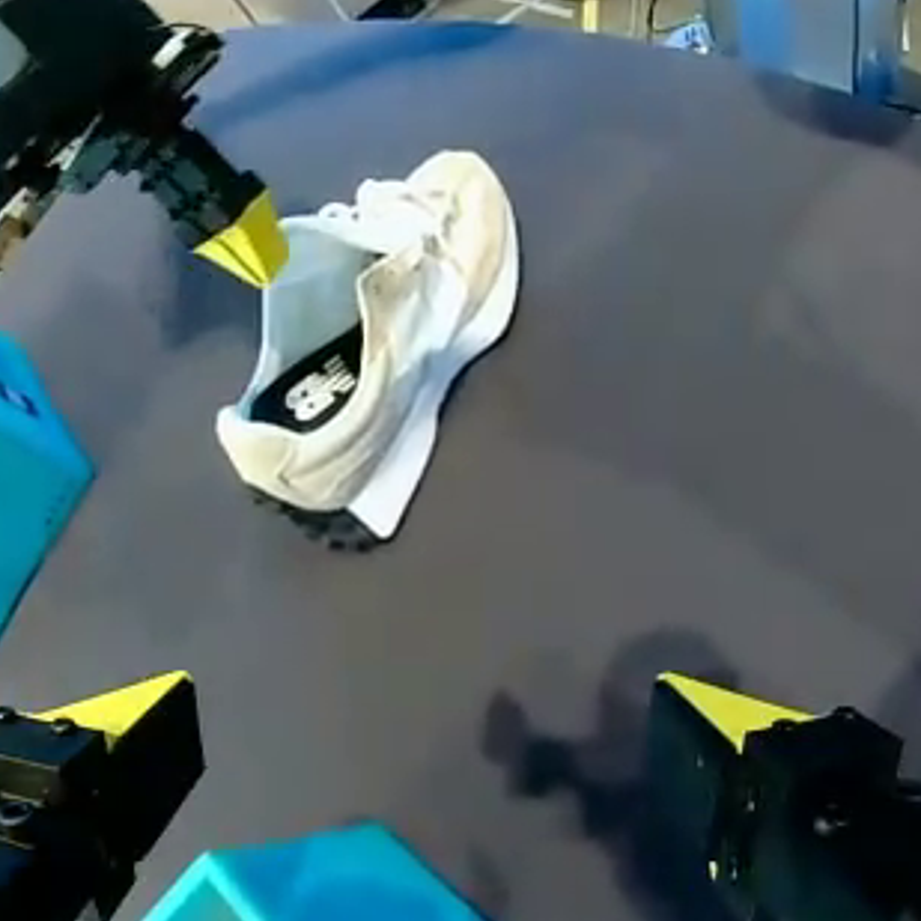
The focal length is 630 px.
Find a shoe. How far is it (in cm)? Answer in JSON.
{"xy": [394, 284], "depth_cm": 33.5}
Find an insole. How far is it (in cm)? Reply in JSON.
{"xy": [308, 394], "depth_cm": 35.9}
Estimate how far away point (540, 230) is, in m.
0.44
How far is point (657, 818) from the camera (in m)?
0.26
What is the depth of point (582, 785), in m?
0.28
